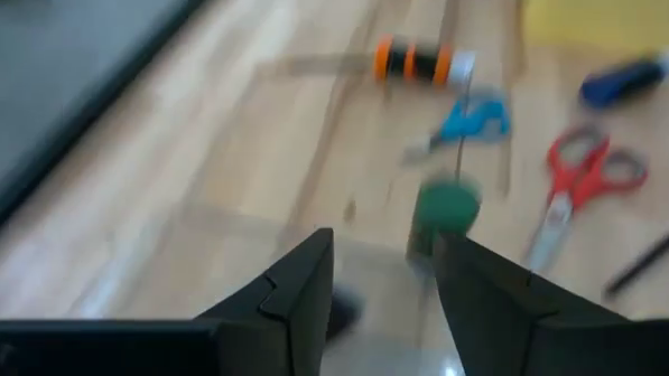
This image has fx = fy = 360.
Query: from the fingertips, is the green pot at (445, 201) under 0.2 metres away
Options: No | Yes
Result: Yes
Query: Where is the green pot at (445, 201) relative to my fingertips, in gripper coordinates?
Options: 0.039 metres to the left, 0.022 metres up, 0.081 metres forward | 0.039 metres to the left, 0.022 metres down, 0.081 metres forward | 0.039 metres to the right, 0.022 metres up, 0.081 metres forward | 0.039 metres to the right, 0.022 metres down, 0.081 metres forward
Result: 0.039 metres to the right, 0.022 metres down, 0.081 metres forward
